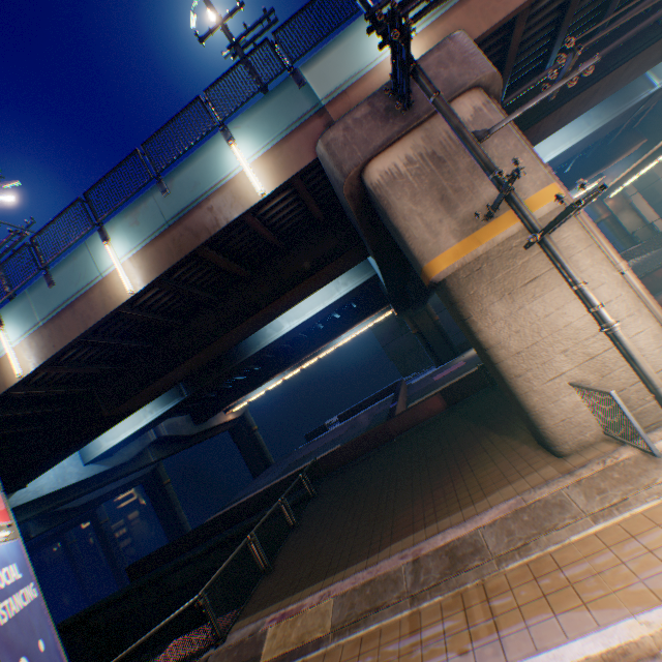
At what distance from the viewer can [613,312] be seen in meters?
6.67

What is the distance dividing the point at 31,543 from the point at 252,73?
6610 cm

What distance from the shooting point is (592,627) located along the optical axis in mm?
3701

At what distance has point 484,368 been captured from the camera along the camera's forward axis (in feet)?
48.7

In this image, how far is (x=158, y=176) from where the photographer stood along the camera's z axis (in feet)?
33.3

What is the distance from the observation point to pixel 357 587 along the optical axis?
650cm

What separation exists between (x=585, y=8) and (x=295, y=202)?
10264 mm

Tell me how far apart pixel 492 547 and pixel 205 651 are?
6.81 metres

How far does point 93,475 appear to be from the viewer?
2123 cm

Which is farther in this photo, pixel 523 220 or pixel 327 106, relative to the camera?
pixel 327 106

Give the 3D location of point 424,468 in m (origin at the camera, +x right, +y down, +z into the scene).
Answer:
(2.98, 4.37, 10.55)

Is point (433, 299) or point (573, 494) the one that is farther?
point (433, 299)

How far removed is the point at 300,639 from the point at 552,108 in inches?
630

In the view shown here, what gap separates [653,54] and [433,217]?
11.3m

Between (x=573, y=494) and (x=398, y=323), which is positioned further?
(x=398, y=323)

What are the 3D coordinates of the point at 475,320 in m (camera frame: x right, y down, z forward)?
(3.18, -0.24, 7.29)

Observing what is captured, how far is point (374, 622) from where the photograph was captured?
567 cm

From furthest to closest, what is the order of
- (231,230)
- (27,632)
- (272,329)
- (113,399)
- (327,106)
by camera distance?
(272,329) → (113,399) → (231,230) → (327,106) → (27,632)

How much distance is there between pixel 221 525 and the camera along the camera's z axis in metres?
18.4

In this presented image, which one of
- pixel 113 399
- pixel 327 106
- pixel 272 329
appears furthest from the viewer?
pixel 272 329

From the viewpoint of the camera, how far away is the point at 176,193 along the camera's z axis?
9.95 meters

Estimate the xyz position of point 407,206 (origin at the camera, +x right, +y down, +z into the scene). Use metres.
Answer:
(1.76, -2.89, 7.66)

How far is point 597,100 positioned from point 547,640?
1629 centimetres
